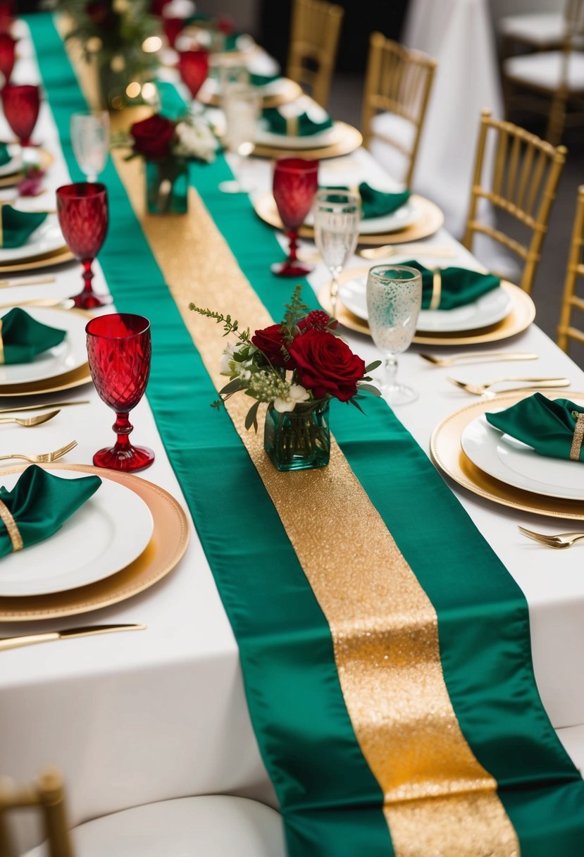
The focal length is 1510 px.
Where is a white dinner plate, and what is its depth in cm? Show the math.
Pixel: (438, 317)
Opposite edges: (341, 300), (505, 316)
Size in pixels = √((505 − 341)² + (316 − 300)²) = 165 px
Real size ≈ 24.6 cm
Distance = focal length × real size ÷ size in pixels = 1510 × 24.6 ÷ 165 = 225.1 cm
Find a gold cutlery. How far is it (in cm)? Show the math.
Pixel: (501, 380)
Opposite edges: (447, 380), (569, 381)
Size in pixels = √((569 − 447)² + (381 − 380)²) = 122 px
Real size ≈ 16.9 cm
Distance = focal length × real size ÷ size in pixels = 1510 × 16.9 ÷ 122 = 209.2 cm
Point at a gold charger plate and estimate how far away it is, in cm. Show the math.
Pixel: (453, 338)
Opposite edges: (321, 304), (530, 323)
Size in pixels = √((530 − 321)² + (323 − 304)²) = 210 px
Real size ≈ 31.1 cm
Distance = focal length × real size ÷ size in pixels = 1510 × 31.1 ÷ 210 = 223.6 cm
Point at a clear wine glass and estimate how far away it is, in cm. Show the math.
Pixel: (394, 321)
Opposite edges: (392, 265), (394, 404)
Size in pixels = √((394 − 392)² + (404 − 265)²) = 139 px
Real size ≈ 18.1 cm
Distance = focal length × real size ÷ size in pixels = 1510 × 18.1 ÷ 139 = 196.6 cm
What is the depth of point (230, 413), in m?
2.035
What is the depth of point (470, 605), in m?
1.695
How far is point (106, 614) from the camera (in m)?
1.659
